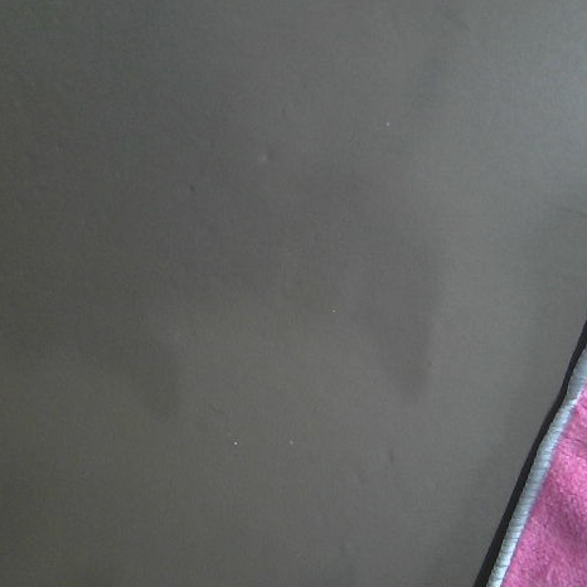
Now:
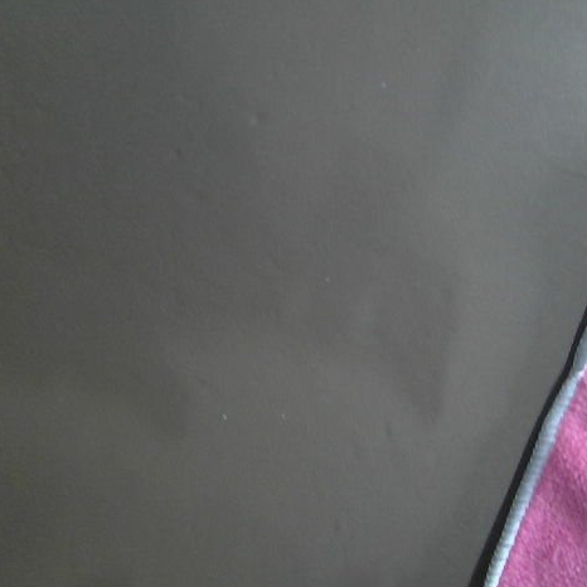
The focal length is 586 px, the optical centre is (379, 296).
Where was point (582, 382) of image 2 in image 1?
[575, 409]
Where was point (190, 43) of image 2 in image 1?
[199, 82]
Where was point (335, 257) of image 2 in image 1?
[339, 290]
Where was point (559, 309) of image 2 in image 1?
[554, 339]
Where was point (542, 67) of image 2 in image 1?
[539, 107]
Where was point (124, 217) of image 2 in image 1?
[133, 251]
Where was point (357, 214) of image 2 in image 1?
[360, 249]
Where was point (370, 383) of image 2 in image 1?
[372, 411]
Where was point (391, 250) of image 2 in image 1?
[392, 283]
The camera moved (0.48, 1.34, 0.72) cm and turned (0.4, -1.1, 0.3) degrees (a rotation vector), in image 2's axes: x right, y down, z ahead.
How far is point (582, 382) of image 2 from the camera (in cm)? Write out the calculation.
Match in image 1: (575, 409)
Lens distortion: small
With the camera's turn undone = (575, 409) rotated by (-0.4, 1.1, -0.3) degrees = (588, 413)
Parallax in y = 413 - 382 = 31 px
Pixels from centre = 413 - 296 = 117 px
Depth = (focal length · move down - pixels from centre · move ahead) / parallax = (586 · 1.34 - 117 · 0.72) / 31 = (785.24 - 84.24) / 31 = 701 / 31 = 22.6 cm
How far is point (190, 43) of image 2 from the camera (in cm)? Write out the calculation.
Match in image 1: (199, 82)
Lens distortion: small
With the camera's turn undone = (199, 82) rotated by (-0.4, 1.1, -0.3) degrees = (211, 89)
Parallax in y = 89 - 43 = 46 px
Pixels from centre = 89 - 296 = -207 px
Depth = (focal length · move down - pixels from centre · move ahead) / parallax = (586 · 1.34 - (-207) · 0.72) / 46 = (785.24 - (-149.04)) / 46 = 934.28 / 46 = 20.3 cm
